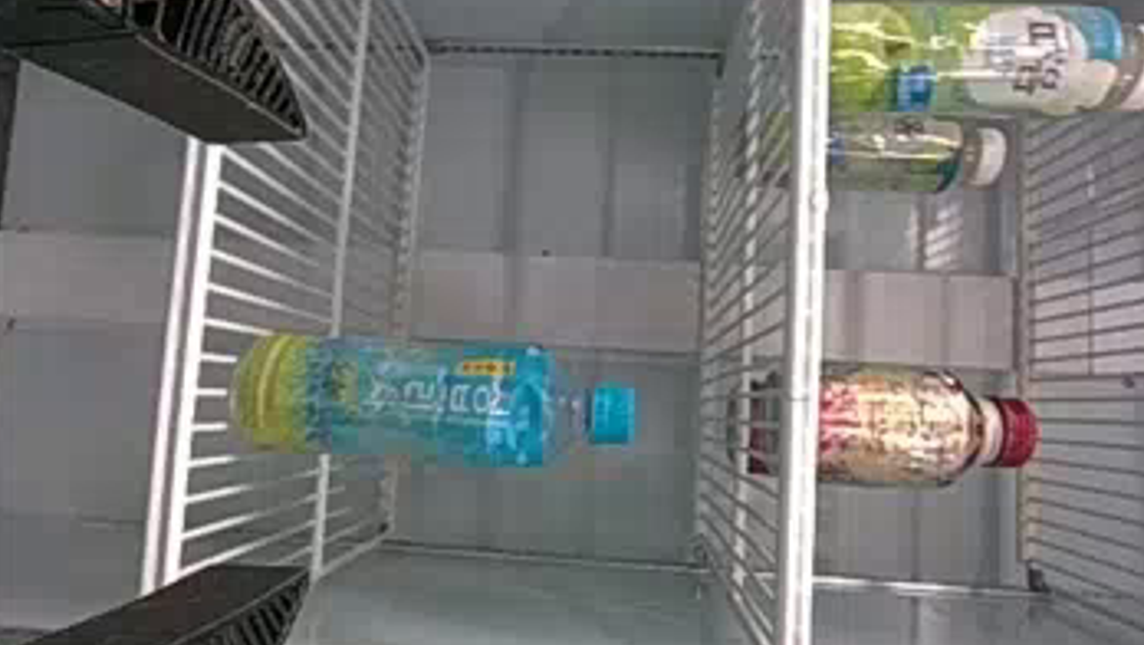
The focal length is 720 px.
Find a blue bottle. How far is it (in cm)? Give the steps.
Position in the image: (475, 406)
Edge pixels: (234, 395), (635, 409)
Size in pixels = sqrt((635 - 234)**2 + (409 - 395)**2) = 401 px
Real size ~ 20.9 cm
Distance from the camera = focal length * real size / size in pixels = 720 * 20.9 / 401 = 37.5 cm
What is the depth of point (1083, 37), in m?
0.336
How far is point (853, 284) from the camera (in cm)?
64.4
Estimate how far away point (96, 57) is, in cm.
12.5
